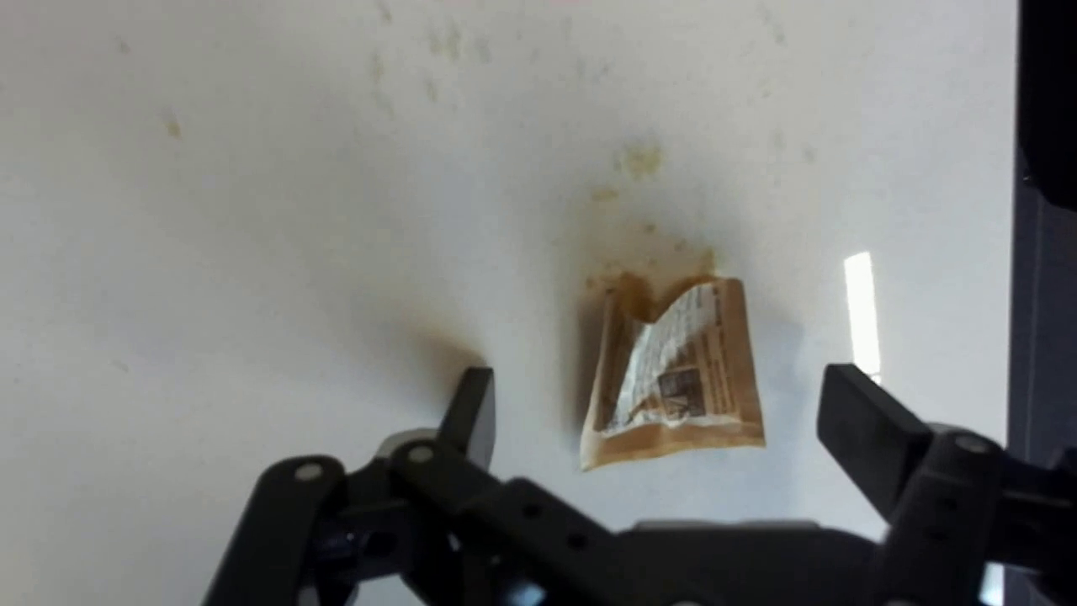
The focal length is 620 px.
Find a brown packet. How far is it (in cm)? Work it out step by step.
Location: (675, 394)
Edge pixels: (651, 290), (672, 452)
Apparent size = sqrt((672 - 651)**2 + (452 - 290)**2) = 163 px
Actual size ~ 4.3 cm
Distance = focal length * actual size / apparent size = 620 * 4.3 / 163 = 16.4 cm
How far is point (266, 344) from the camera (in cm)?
14.3
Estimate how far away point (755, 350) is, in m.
0.159
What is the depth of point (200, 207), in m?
0.129
